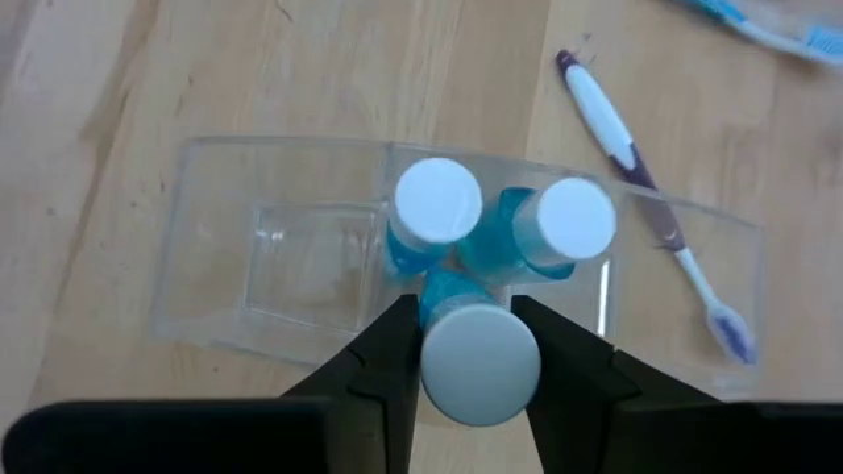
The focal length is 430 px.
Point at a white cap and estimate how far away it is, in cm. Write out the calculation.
Pixel: (481, 360)
Opposite edges: (437, 322), (522, 407)
Apparent span = sqrt((522 - 437)^2 + (407 - 322)^2) = 120 px
Actual span ≈ 2.2 cm
Depth = focal length * actual span / apparent span = 430 * 2.2 / 120 = 7.9 cm
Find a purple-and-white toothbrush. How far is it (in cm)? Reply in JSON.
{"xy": [727, 324], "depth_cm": 21.5}
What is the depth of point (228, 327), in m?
0.184
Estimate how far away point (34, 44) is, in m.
0.185
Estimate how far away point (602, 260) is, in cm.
21.4
